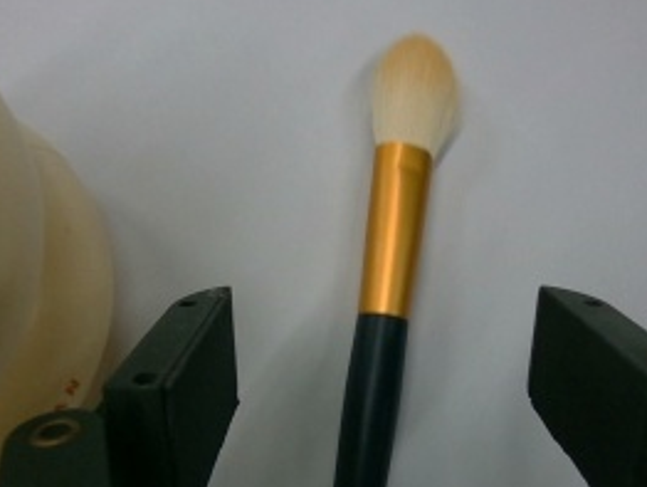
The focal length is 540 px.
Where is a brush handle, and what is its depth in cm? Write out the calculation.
Pixel: (376, 354)
Endpoints: (340, 446), (389, 453)
Size in pixels = √((389 - 340)² + (453 - 446)²) = 49 px
Actual size ≈ 1.1 cm
Distance = focal length · actual size / size in pixels = 540 · 1.1 / 49 = 12.1 cm
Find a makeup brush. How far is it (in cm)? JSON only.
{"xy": [418, 87], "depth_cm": 13.8}
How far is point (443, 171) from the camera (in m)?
0.149
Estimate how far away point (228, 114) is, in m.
0.154
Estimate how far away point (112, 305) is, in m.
0.127
